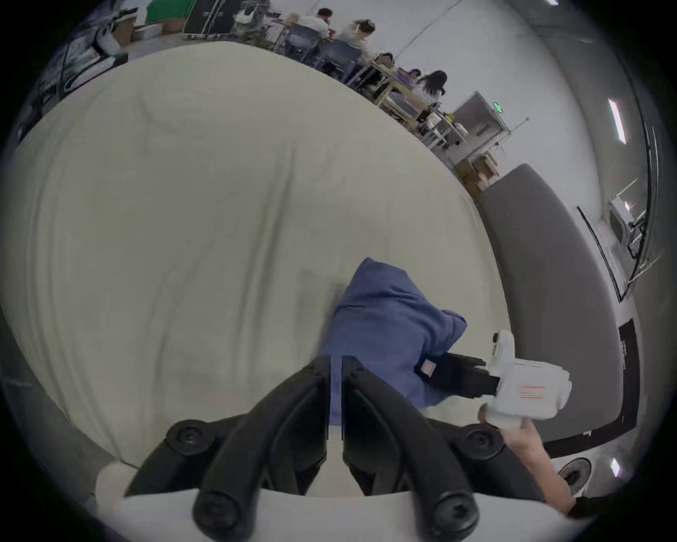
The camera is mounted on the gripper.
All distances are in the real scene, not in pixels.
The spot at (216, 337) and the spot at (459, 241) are 67 cm apart.
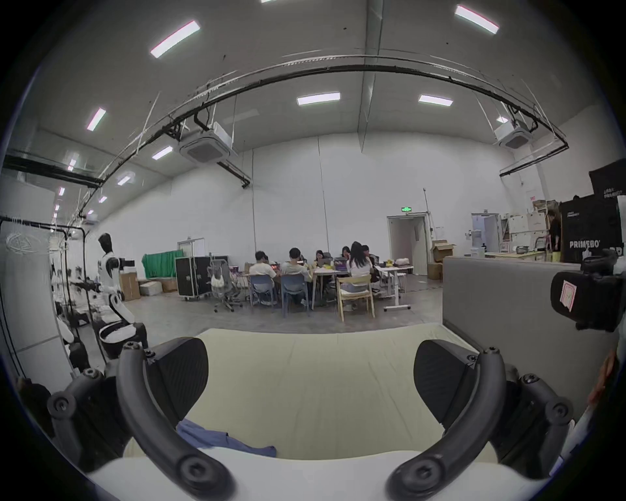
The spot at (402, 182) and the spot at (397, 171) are 46 cm apart.
